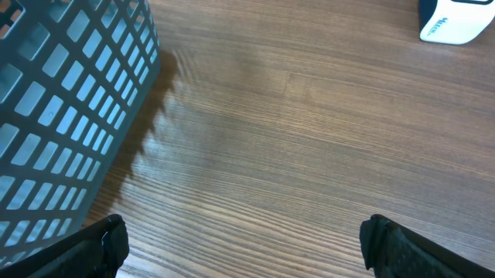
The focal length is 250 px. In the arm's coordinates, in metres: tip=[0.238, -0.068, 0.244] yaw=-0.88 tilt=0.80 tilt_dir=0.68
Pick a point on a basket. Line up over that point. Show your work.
Basket: pixel (80, 45)
Going straight down, the gripper lands at: (244, 228)
Gap right in the picture ≈ -0.148 m
Gap up in the picture ≈ 0.151 m
Picture right, in the arm's axes = (cos(yaw), sin(yaw)) = (cos(-0.88), sin(-0.88)) = (0.637, -0.771)
Picture up, in the arm's axes = (-sin(yaw), cos(yaw)) = (0.771, 0.637)
Move = gap right × picture right + gap up × picture up = -0.148 × (0.637, -0.771) + 0.151 × (0.771, 0.637) = (0.022, 0.210) m
Goal = tip + move = (0.238, -0.068) + (0.022, 0.210) = (0.260, 0.142) m
Length of the move = √(0.022² + 0.210²) = 0.211 m
Lined up already (within 0.02 m)? 0.211 ≥ 0.02, so no
